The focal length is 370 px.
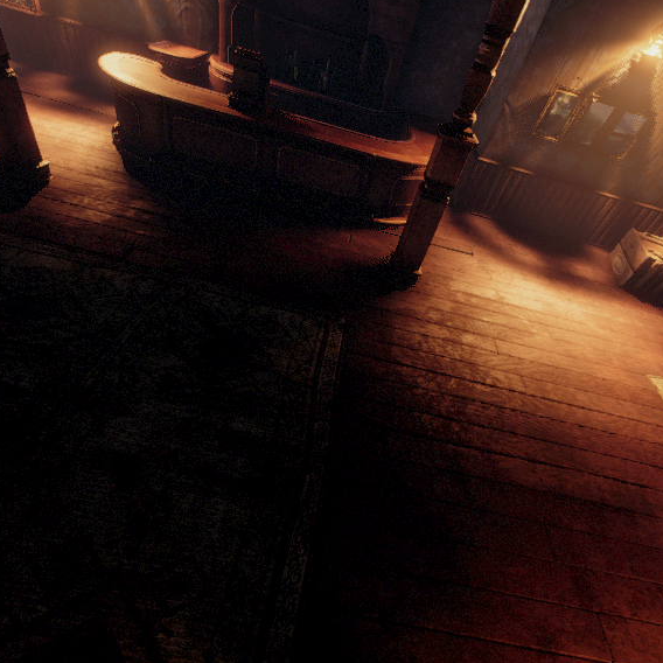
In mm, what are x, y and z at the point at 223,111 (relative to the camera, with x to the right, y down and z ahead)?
(-1289, -2647, 4595)

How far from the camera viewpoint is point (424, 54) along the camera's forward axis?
6287 millimetres

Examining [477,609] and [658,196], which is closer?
[477,609]

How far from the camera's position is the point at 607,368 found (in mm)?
4115

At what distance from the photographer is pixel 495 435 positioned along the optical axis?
3.12 m

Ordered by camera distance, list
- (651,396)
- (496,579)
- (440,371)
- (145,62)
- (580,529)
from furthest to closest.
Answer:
(145,62)
(651,396)
(440,371)
(580,529)
(496,579)

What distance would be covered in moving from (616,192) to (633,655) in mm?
6460

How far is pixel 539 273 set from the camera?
5.44 m

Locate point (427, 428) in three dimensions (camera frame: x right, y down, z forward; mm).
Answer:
(798, 804, 3030)

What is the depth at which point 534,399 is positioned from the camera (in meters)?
3.52

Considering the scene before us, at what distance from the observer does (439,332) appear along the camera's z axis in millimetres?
3974

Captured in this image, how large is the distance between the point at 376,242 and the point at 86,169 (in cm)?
383

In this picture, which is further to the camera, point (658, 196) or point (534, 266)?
point (658, 196)

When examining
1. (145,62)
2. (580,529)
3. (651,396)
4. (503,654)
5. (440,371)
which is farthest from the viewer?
(145,62)

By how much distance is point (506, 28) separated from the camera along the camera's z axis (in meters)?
2.90

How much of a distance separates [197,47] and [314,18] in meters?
2.13

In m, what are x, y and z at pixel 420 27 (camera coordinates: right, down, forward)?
(1.45, -4.88, 6.07)

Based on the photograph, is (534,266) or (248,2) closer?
(534,266)

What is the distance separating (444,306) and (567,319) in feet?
5.73

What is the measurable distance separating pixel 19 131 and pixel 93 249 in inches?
62.7

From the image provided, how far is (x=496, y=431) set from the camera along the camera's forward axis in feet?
10.3

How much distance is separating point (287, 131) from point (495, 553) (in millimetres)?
4758

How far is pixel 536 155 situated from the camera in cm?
589
